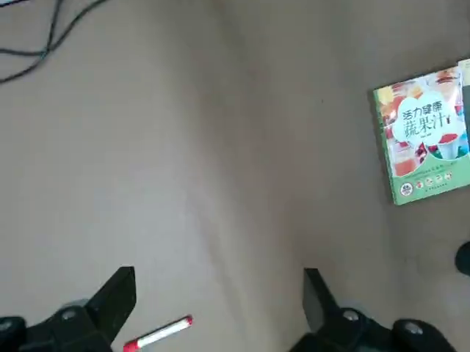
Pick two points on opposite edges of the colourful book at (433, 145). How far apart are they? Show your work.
Actual size ~ 24.0 cm
Edge pixels: (420, 76), (443, 191)
Size in the image = sqrt((443 - 420)**2 + (191 - 76)**2) = 117 px
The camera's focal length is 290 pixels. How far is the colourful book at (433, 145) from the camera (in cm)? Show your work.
Distance from the camera = focal length * actual size / size in the image = 290 * 24.0 / 117 = 59.5 cm
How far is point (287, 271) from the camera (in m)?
0.588
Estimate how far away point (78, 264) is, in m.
0.530
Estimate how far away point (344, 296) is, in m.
0.616
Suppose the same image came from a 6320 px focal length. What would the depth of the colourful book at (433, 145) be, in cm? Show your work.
Distance from the camera = focal length * actual size / size in the image = 6320 * 24.0 / 117 = 1296.4 cm
